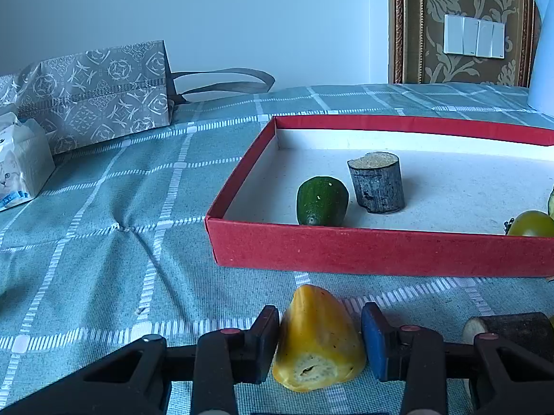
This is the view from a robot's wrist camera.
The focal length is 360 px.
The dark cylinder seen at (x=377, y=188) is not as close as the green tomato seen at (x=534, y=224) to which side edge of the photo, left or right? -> Right
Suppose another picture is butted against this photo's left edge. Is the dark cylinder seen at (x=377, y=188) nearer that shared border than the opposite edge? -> No
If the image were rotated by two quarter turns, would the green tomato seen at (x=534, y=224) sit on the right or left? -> Left
